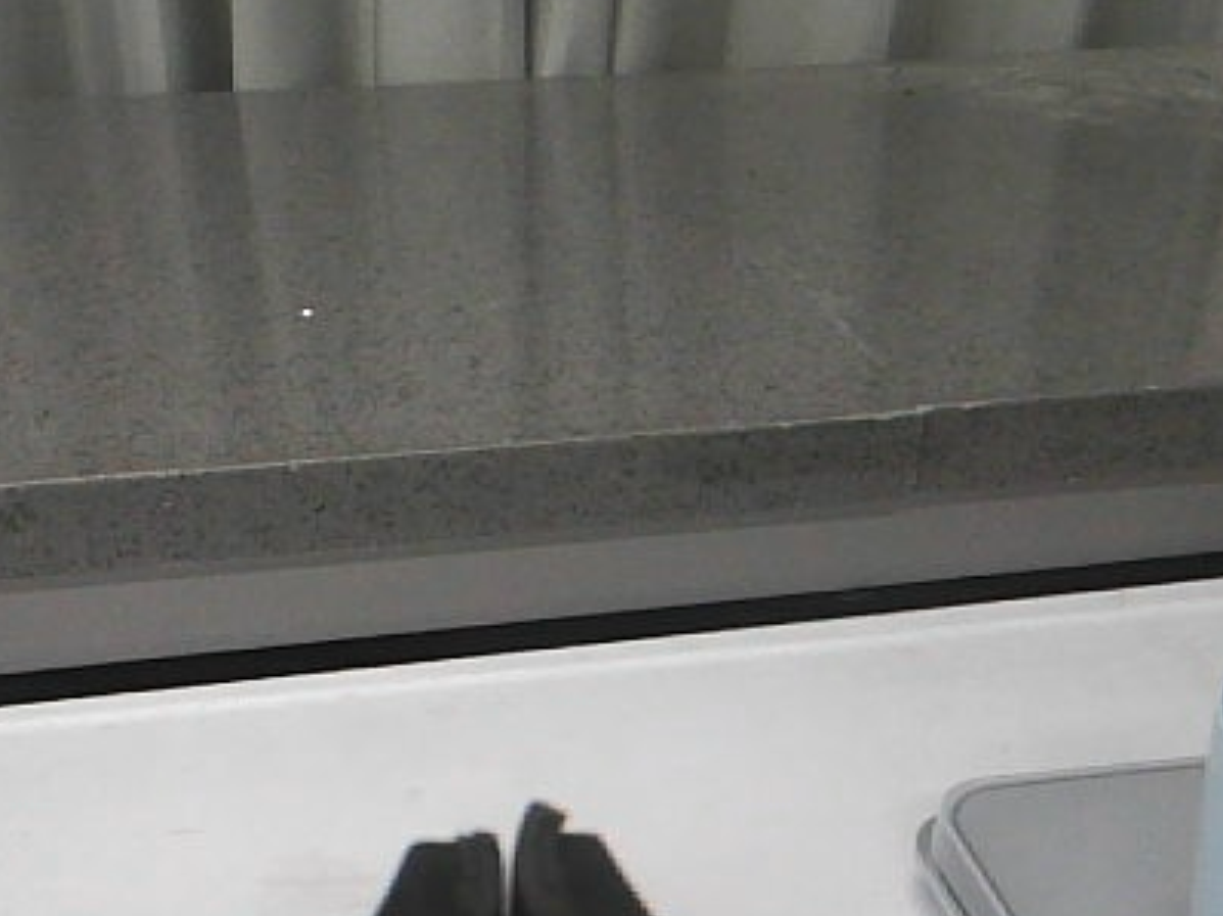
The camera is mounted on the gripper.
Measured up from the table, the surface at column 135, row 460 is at 95 mm.
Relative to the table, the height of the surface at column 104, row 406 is 95 mm.
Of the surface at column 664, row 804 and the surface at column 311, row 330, the surface at column 664, row 804 is lower.
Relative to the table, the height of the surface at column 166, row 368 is 94 mm.
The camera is 342 mm above the table.
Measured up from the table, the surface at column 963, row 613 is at 0 mm.
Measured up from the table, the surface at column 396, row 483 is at 83 mm.
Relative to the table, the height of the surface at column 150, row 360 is 94 mm.
